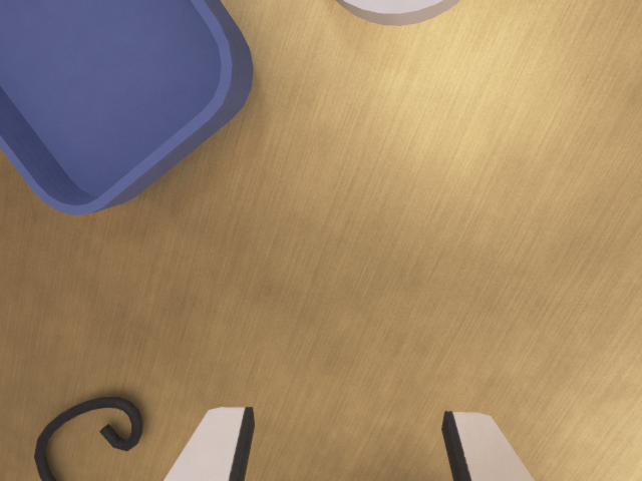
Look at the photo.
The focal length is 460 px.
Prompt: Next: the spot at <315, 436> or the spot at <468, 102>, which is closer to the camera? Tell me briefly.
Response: The spot at <468, 102>.

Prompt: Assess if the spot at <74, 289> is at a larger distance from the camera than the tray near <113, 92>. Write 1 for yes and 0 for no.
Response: 1

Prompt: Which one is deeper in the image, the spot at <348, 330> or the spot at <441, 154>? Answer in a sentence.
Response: The spot at <348, 330> is further away.

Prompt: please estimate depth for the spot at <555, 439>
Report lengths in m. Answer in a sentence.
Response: It's about 0.171 meters away.

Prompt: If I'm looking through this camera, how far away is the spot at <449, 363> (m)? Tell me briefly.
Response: Around 0.172 meters.

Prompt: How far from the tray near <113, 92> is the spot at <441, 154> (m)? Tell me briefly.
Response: roughly 0.119 meters

